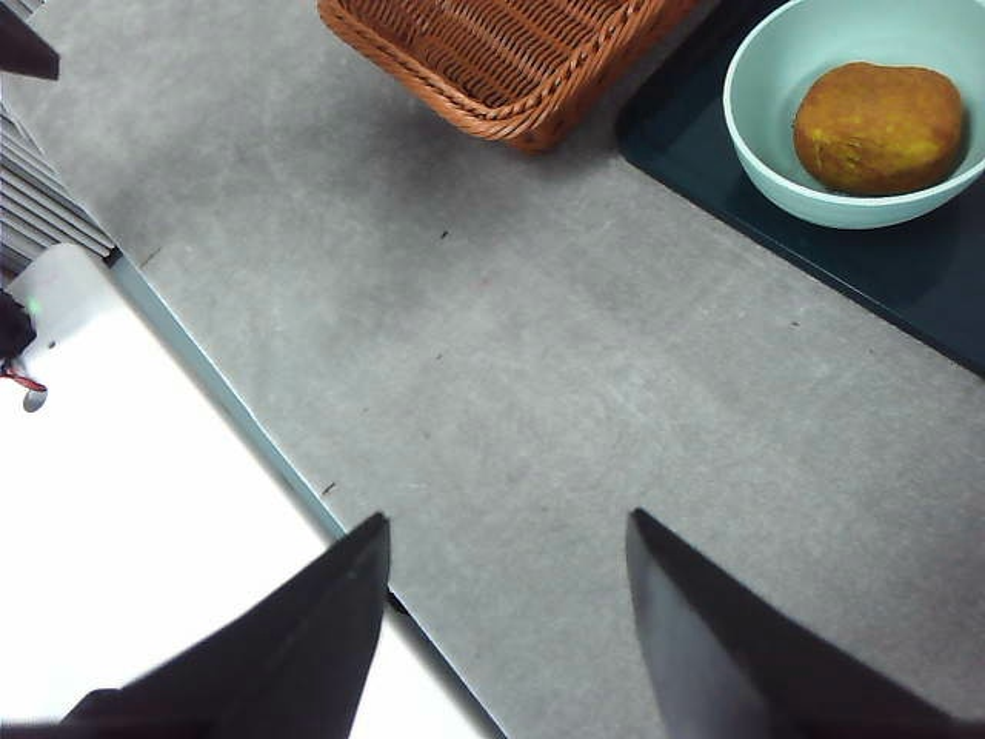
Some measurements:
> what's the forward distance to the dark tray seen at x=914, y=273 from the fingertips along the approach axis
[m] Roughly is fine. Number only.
0.21
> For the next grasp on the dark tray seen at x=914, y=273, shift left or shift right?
right
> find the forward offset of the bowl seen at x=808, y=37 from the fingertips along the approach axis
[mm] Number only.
266
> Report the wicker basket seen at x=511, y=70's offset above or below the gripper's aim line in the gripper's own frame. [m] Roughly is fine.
up by 0.09
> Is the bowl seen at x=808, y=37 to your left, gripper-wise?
No.
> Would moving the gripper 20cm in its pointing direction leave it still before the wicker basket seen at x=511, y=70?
Yes.
